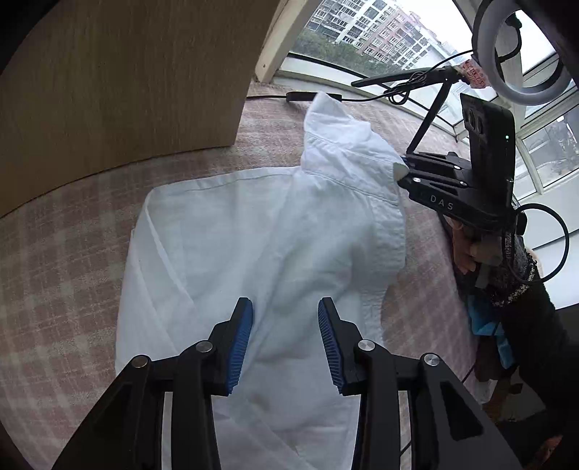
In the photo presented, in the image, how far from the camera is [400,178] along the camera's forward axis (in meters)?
0.161

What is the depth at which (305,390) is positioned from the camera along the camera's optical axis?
13.3 centimetres

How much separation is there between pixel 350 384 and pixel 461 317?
0.348m

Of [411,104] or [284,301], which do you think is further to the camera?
[411,104]

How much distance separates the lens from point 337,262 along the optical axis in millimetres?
151

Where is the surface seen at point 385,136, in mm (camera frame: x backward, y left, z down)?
(-299, -156, -169)

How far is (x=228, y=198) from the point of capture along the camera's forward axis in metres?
0.153

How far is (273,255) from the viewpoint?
0.143 meters

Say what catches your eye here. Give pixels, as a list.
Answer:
- counter [65,231]

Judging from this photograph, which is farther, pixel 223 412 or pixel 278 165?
pixel 278 165

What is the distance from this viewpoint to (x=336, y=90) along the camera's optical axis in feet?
0.930

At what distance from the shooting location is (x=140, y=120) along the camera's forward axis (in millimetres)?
105

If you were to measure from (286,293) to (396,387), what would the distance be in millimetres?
94

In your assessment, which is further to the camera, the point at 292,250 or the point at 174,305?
the point at 292,250

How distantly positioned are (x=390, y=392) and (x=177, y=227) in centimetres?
14.3

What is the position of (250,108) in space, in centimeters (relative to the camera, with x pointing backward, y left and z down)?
(-19.6, 3.6, -13.7)

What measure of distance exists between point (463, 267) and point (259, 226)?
23.3 cm

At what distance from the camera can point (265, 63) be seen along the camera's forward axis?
20.3 centimetres
